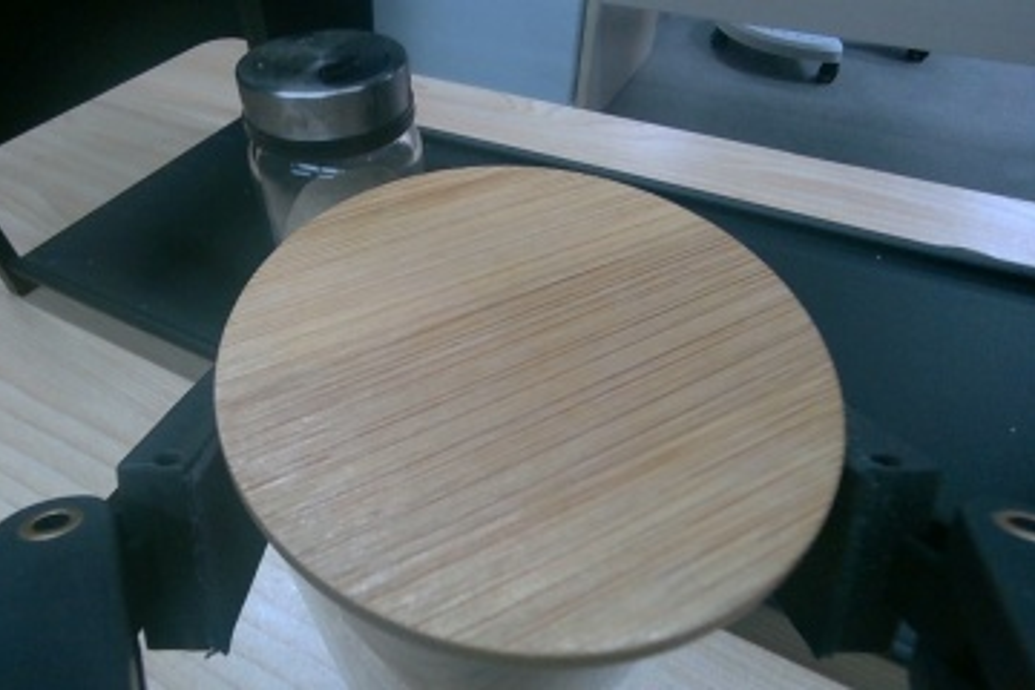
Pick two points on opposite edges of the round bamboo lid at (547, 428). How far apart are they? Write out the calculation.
Physical span ~ 6.7 cm
Edge pixels: (219, 428), (843, 428)
Apparent span = 843 - 219 = 624 px
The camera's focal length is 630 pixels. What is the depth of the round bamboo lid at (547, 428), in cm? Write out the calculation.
Distance from the camera = focal length * physical span / apparent span = 630 * 6.7 / 624 = 6.8 cm
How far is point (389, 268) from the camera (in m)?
0.082
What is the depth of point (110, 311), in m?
0.266
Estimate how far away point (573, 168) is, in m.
0.356
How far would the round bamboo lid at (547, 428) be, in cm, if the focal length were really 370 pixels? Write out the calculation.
Distance from the camera = focal length * physical span / apparent span = 370 * 6.7 / 624 = 4.0 cm
